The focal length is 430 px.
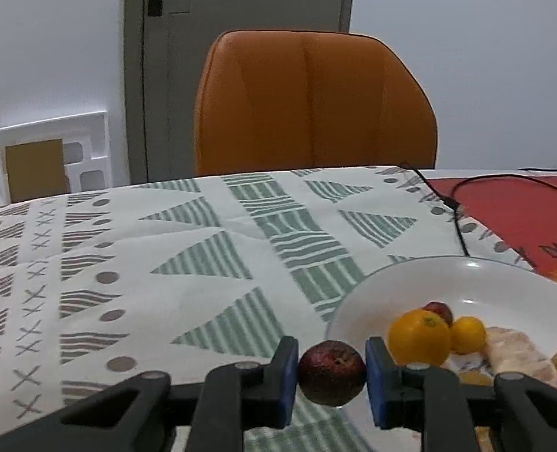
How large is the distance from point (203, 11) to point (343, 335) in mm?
1513

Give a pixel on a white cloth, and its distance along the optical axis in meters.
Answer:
[200, 259], 0.341 meters

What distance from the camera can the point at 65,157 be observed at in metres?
1.49

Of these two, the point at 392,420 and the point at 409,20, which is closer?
the point at 392,420

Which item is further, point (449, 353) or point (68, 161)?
point (68, 161)

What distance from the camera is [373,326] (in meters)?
0.25

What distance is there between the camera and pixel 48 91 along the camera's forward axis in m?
1.38

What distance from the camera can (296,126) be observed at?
758mm

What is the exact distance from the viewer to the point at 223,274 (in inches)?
12.76

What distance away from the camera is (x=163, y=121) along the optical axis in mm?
1585

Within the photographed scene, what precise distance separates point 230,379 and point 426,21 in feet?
4.44

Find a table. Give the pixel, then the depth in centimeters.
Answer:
(21, 380), 21.4 centimeters

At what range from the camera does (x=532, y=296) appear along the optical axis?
10.48 inches

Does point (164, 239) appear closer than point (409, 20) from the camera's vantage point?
Yes

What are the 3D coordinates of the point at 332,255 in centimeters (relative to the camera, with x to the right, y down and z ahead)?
(4.5, 2.5, 35.3)

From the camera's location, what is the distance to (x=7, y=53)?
4.114 feet

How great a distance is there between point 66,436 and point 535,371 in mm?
245

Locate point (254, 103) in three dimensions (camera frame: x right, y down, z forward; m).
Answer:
(-0.043, -0.202, 0.690)

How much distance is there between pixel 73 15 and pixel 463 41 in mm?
1300
